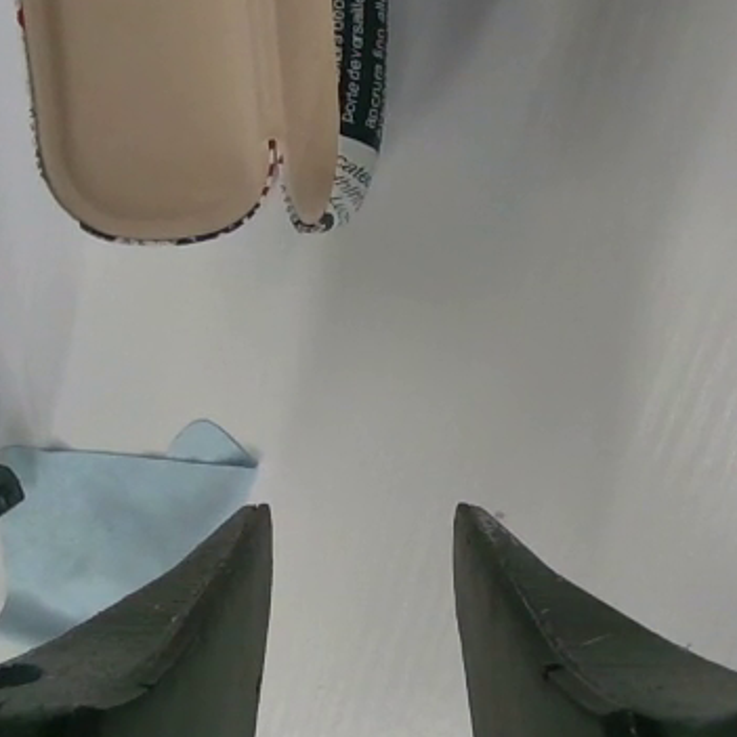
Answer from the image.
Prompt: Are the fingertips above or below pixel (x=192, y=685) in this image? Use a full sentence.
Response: The fingertips appear above pixel (x=192, y=685) in the image.

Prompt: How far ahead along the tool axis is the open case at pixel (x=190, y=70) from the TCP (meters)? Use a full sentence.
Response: The gripper's remaining advance to be level with the open case at pixel (x=190, y=70) is 0.137m.

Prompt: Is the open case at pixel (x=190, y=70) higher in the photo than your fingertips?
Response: Yes.

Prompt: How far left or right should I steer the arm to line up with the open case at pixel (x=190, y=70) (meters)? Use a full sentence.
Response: The horizontal offset in the image from the tool tip to the open case at pixel (x=190, y=70) is 0.047m left.

